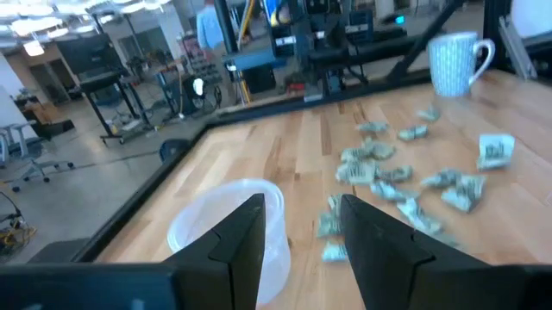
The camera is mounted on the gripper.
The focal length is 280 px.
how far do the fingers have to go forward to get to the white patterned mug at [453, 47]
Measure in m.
0.358
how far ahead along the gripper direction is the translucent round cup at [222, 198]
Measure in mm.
132
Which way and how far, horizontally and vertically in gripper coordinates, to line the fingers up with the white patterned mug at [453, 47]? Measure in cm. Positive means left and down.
-25.5, -6.9
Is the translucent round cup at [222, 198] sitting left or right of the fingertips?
left
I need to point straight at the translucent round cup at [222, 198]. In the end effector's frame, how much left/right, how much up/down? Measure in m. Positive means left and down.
0.062, 0.068
